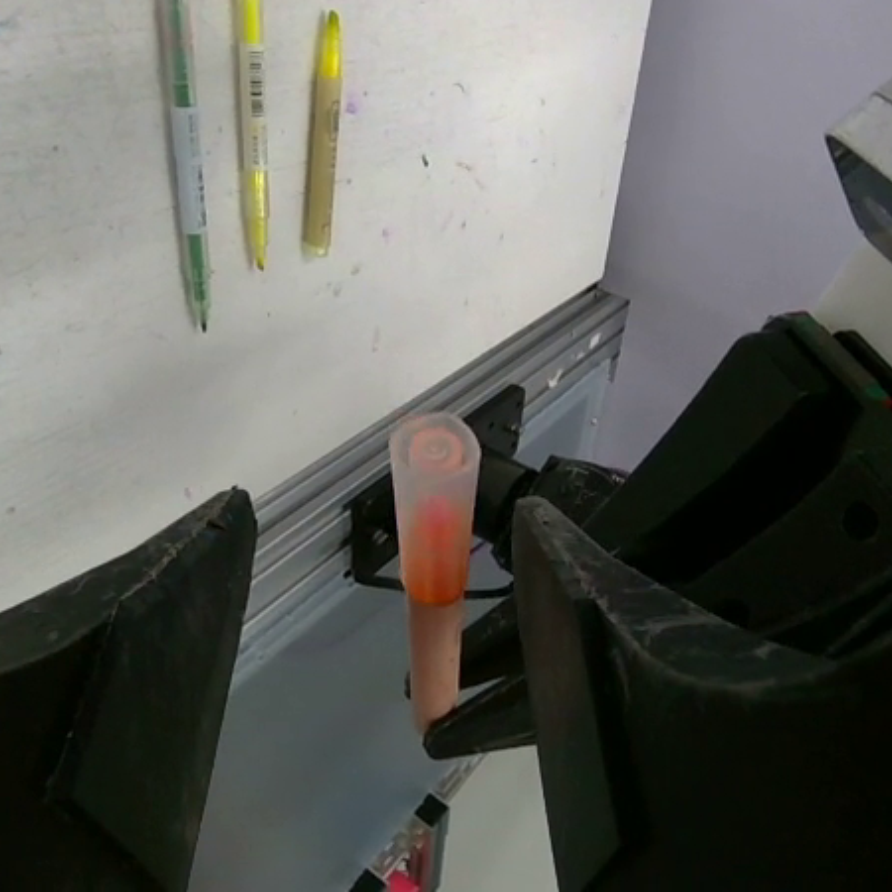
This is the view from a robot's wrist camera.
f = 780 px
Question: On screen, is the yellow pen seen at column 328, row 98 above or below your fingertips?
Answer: Above

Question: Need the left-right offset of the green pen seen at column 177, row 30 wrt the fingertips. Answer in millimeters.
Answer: Left: 78 mm

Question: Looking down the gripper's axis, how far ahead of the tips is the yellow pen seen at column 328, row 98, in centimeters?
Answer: 25 cm

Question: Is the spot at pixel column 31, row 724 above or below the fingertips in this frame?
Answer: Below

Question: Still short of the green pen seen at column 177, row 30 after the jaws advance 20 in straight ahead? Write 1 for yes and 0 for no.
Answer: 0

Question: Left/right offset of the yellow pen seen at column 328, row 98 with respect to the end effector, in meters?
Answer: Left: 0.03 m

